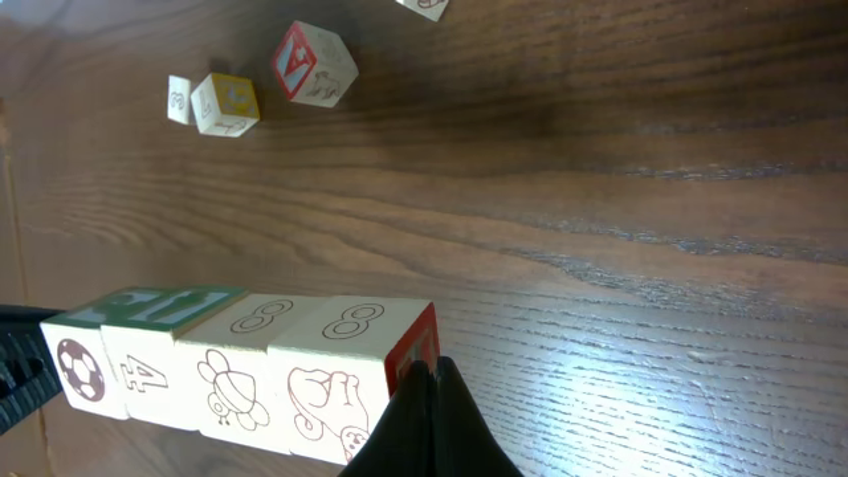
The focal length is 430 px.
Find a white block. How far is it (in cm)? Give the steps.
Location: (231, 399)
Edges: (222, 438), (257, 294)
Size in pixels = sqrt((257 - 222)^2 + (438 - 294)^2) = 148 px
Actual size ≈ 4.0 cm
Distance = focal length * actual size / size in pixels = 430 * 4.0 / 148 = 11.6 cm
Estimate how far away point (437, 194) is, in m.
0.216
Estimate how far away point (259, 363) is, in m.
0.100
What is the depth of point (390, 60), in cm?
22.4
